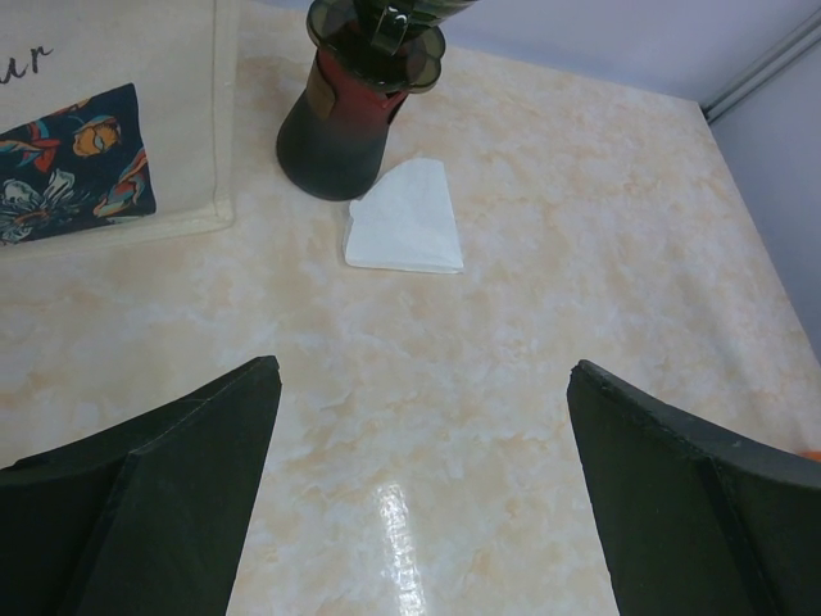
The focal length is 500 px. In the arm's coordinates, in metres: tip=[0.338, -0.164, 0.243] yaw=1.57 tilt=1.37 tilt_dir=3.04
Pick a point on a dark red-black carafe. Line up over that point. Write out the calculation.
Dark red-black carafe: pixel (336, 135)
Spot straight below the gripper: (283, 478)
Error right in the picture ≈ -0.004 m
Error up in the picture ≈ 0.232 m
Picture right, in the arm's axes = (cos(yaw), sin(yaw)) = (cos(1.57), sin(1.57)) = (0.001, 1.000)
Picture up, in the arm's axes = (-sin(yaw), cos(yaw)) = (-1.000, 0.001)
Move = error right × picture right + error up × picture up = -0.004 × (0.001, 1.000) + 0.232 × (-1.000, 0.001) = (-0.232, -0.004) m
Goal = tip + move = (0.338, -0.164) + (-0.232, -0.004) = (0.106, -0.168) m
Length of the move = √((-0.232)² + (-0.004)²) = 0.232 m
Already lined up (within 0.02 m)? 0.232 ≥ 0.02, so no
